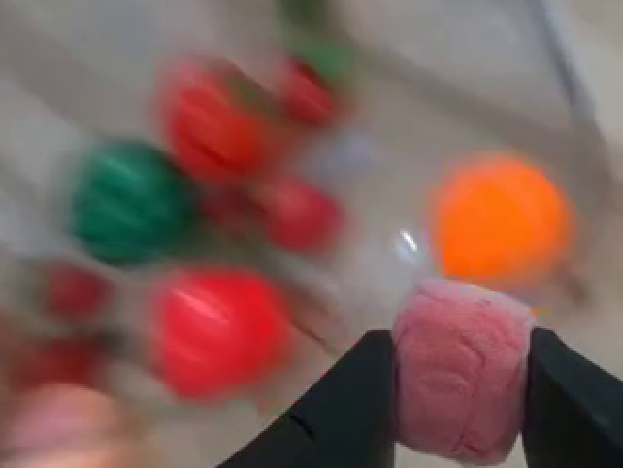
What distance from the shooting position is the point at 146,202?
0.973ft

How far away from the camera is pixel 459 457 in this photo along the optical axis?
0.095m

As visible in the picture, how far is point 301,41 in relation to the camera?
1.073ft

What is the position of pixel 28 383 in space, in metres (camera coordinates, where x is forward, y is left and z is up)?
(0.366, 0.151, -0.081)

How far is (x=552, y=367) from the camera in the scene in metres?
0.085

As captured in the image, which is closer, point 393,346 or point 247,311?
point 393,346

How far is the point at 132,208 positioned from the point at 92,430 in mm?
114

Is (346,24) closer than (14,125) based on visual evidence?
Yes

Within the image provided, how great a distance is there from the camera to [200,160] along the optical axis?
291 millimetres

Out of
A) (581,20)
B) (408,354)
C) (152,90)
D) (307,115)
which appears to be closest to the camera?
(408,354)

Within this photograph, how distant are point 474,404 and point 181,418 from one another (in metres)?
0.261

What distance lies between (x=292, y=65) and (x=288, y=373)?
140mm

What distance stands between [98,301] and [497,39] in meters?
0.252

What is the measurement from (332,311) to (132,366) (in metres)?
0.125

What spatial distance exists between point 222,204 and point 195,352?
7.7cm

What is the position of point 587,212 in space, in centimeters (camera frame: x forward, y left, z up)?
(23.5, -10.7, 0.9)

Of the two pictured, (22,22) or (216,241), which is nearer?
(216,241)

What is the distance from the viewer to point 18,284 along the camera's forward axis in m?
0.415

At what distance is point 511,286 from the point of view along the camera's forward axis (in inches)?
8.69

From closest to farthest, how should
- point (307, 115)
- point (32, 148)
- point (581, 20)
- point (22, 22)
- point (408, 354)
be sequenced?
point (408, 354), point (581, 20), point (307, 115), point (32, 148), point (22, 22)

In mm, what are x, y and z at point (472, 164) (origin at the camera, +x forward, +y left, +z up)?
(264, -69, 30)

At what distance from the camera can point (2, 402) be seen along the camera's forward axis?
38.1 centimetres

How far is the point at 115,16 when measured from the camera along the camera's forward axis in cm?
41.1
